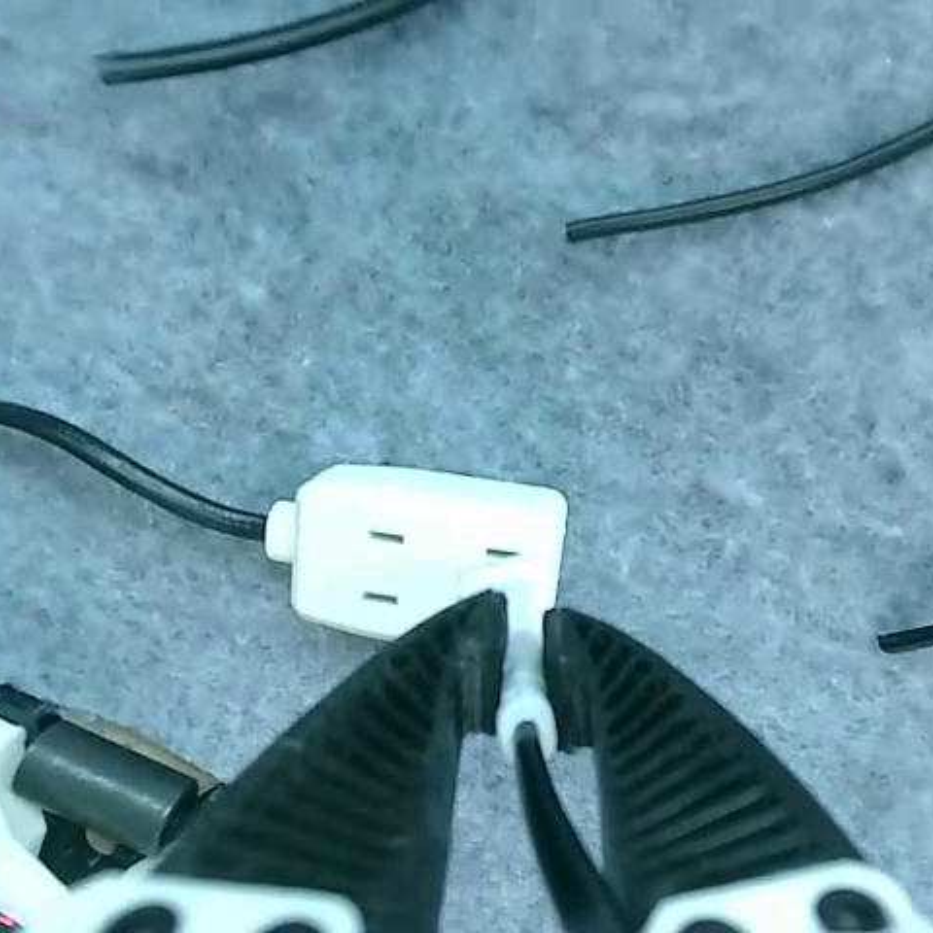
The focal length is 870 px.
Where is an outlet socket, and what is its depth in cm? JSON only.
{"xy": [424, 551], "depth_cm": 15.7}
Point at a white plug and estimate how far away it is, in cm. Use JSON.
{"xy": [523, 706], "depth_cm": 11.5}
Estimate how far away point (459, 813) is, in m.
0.186
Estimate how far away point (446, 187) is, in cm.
15.9
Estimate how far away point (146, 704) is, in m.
0.190
